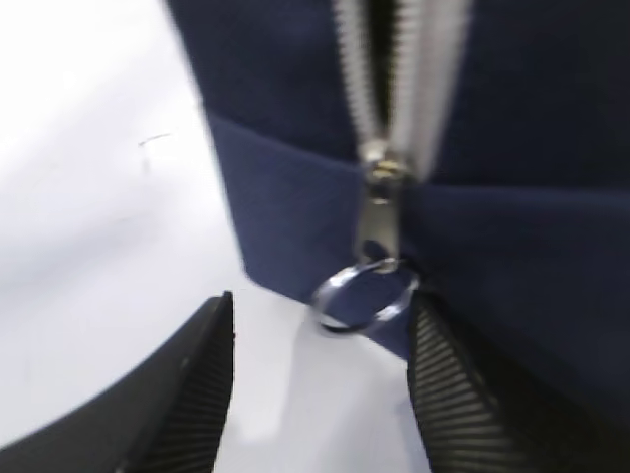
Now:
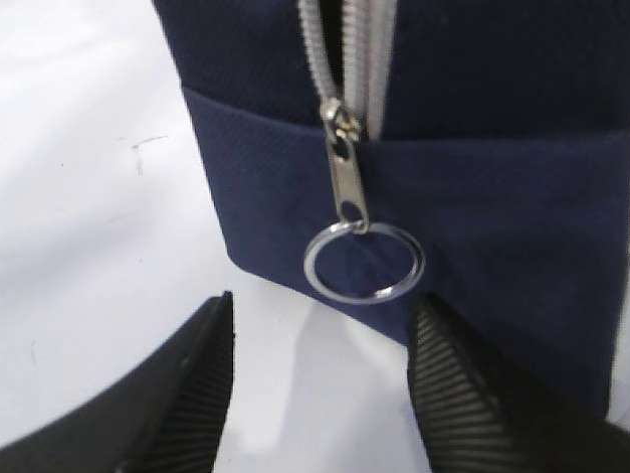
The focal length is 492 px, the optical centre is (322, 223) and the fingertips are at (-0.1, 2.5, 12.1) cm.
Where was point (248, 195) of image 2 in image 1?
[272, 223]
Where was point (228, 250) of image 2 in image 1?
[244, 267]
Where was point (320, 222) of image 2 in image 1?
[344, 255]
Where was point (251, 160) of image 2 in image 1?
[278, 189]
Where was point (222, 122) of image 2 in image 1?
[248, 149]
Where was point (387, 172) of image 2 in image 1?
[430, 215]
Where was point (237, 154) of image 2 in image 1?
[263, 182]
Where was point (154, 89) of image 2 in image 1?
[161, 85]
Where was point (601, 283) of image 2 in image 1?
out of view
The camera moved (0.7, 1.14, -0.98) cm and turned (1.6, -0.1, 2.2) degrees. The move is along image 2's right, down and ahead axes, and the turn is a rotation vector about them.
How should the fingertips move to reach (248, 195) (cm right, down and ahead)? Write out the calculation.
Same point in image 1: (272, 223)
Lens distortion: small
Corrected for the turn = (272, 223) rotated by (-1.6, 0.1, -2.2) degrees = (273, 239)
Disparity in y = 239 - 195 = 44 px
Pixels from centre = 239 - 223 = 16 px
Depth = (focal length * move down - pixels from centre * move ahead) / disparity = (492 * 1.14 - 16 * (-0.98)) / 44 = (560.88 - (-15.68)) / 44 = 576.56 / 44 = 13.1 cm
Right of the camera = (x - centre x) * depth / focal length = (248 - 322) * 13.1 / 492 = -2.0 cm
Down from the camera = (y - centre y) * depth / focal length = (195 - 223) * 13.1 / 492 = -0.7 cm
From the fingertips = (right, down, depth) - fingertips = (-2.0, -0.7, 13.1) - (-0.1, 2.5, 12.1) = (-1.9, -3.2, 1.0) cm
Between the fingers? no
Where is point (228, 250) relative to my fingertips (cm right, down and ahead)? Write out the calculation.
Same point in image 1: (244, 267)
Lens distortion: small
Corrected for the turn = (244, 267) rotated by (-1.6, 0.1, -2.2) degrees = (247, 284)
Disparity in y = 284 - 250 = 34 px
Pixels from centre = 284 - 223 = 61 px
Depth = (focal length * move down - pixels from centre * move ahead) / disparity = (492 * 1.14 - 61 * (-0.98)) / 34 = (560.88 - (-59.78)) / 34 = 620.66 / 34 = 18.3 cm
Right of the camera = (x - centre x) * depth / focal length = (228 - 322) * 18.3 / 492 = -3.5 cm
Down from the camera = (y - centre y) * depth / focal length = (250 - 223) * 18.3 / 492 = 1.0 cm
From the fingertips = (right, down, depth) - fingertips = (-3.5, 1.0, 18.3) - (-0.1, 2.5, 12.1) = (-3.4, -1.5, 6.2) cm
Between the fingers? no
